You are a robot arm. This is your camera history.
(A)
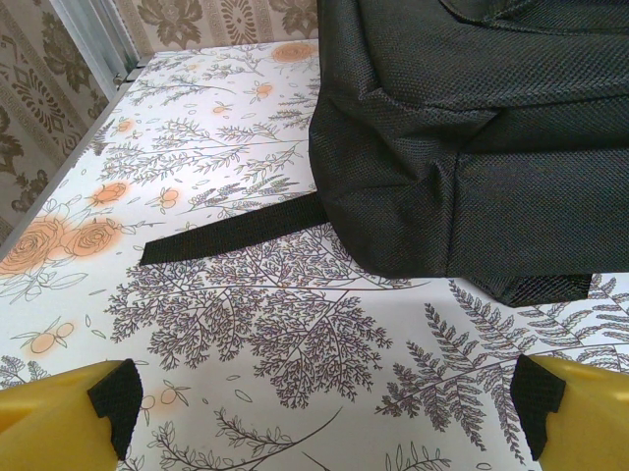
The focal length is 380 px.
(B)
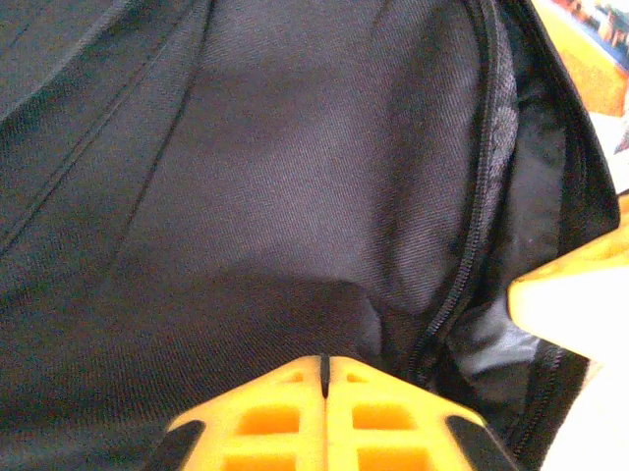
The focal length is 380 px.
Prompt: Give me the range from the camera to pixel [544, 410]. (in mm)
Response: 118 mm

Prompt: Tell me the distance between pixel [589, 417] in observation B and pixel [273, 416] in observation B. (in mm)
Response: 261 mm

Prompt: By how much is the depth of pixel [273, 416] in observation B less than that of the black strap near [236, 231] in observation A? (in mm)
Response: 149 mm

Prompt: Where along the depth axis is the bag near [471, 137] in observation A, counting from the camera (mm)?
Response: 117 mm

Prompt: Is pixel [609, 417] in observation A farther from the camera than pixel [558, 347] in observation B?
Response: Nope

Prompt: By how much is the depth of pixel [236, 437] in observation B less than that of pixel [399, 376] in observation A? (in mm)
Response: 98 mm

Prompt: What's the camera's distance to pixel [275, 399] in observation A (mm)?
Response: 158 mm

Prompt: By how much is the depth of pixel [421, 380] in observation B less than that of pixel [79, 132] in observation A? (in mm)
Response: 254 mm

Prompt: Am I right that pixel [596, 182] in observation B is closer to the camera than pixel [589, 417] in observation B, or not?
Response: Yep

